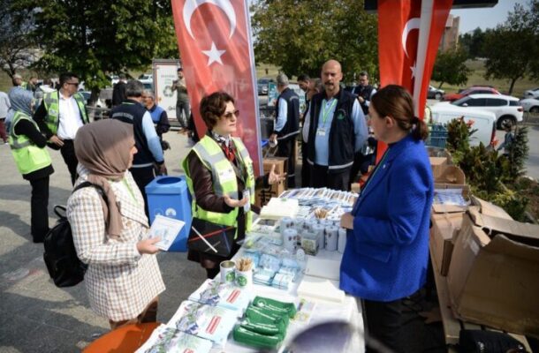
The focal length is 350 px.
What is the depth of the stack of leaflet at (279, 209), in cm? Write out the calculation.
Edges: (261, 208), (298, 211)
Real span ≈ 30.8 cm
Apparent span = √((298 - 261)² + (211 - 208)²) = 37 px
Distance = focal length · real span / apparent span = 350 · 30.8 / 37 = 291.4 cm
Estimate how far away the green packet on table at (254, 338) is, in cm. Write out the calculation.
Edges: (232, 330), (281, 342)
Real span ≈ 22.6 cm
Apparent span = √((281 - 232)² + (342 - 330)²) = 50 px
Distance = focal length · real span / apparent span = 350 · 22.6 / 50 = 158.2 cm
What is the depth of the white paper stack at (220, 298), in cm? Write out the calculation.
Edges: (196, 289), (248, 305)
Real span ≈ 29.2 cm
Apparent span = √((248 - 196)² + (305 - 289)²) = 54 px
Distance = focal length · real span / apparent span = 350 · 29.2 / 54 = 189.3 cm
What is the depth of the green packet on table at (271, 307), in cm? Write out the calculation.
Edges: (254, 298), (296, 312)
Real span ≈ 22.6 cm
Apparent span = √((296 - 254)² + (312 - 298)²) = 44 px
Distance = focal length · real span / apparent span = 350 · 22.6 / 44 = 179.8 cm
